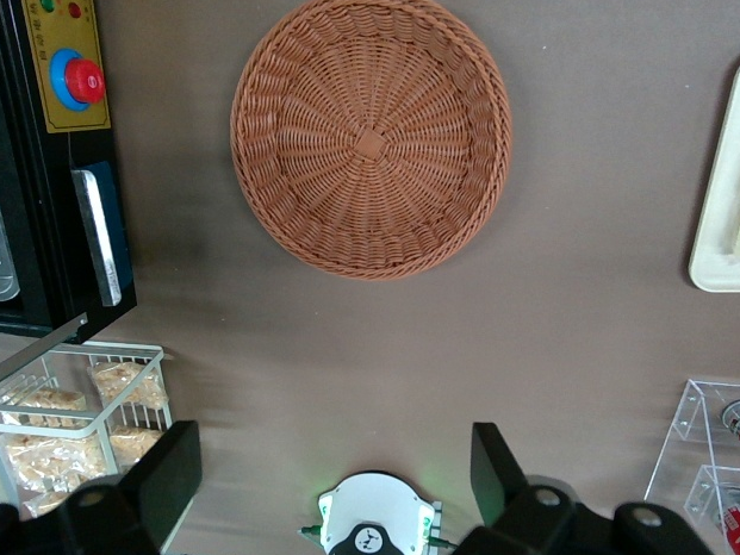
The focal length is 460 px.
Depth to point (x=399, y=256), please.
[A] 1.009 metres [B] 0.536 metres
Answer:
B
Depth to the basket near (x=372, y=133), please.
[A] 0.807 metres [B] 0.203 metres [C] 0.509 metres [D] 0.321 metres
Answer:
C
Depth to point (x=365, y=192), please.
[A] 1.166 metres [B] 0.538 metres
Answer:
B
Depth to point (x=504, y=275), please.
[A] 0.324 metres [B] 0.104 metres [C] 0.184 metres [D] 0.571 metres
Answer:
D
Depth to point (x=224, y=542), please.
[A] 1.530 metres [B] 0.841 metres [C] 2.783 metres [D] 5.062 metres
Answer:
B
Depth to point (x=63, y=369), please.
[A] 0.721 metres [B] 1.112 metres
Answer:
A
